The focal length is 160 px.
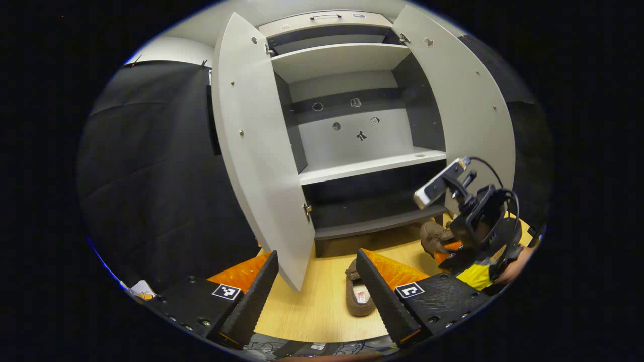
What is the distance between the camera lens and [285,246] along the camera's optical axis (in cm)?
27.9

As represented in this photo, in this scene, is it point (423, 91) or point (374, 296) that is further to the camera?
point (423, 91)

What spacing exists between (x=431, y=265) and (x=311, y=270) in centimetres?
40.4

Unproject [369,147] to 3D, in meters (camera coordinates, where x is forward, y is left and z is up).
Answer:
(0.663, -0.210, 0.176)

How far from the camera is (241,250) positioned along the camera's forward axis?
0.880m

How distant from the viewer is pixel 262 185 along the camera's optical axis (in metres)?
0.247

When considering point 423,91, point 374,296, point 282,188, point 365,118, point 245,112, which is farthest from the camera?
point 365,118

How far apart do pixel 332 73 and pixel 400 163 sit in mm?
517

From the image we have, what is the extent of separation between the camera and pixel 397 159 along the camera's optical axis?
18.35 inches

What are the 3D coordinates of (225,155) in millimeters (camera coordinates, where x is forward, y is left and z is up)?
(178, 123, 40)

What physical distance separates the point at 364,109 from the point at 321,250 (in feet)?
2.235

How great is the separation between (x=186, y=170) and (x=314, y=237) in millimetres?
724

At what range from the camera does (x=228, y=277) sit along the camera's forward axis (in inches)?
3.21

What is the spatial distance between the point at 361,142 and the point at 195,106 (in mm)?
947

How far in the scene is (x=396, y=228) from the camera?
58.7cm

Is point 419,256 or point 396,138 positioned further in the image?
point 396,138

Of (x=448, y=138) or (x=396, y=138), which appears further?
(x=396, y=138)

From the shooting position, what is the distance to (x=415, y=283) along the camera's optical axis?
65 millimetres

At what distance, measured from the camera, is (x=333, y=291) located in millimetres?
370

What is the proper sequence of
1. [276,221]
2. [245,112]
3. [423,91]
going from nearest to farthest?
[245,112] < [276,221] < [423,91]

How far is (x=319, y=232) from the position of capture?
50.7 cm

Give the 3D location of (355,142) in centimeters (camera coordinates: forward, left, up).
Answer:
(65.9, -14.9, 20.1)

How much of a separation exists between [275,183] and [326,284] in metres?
0.387
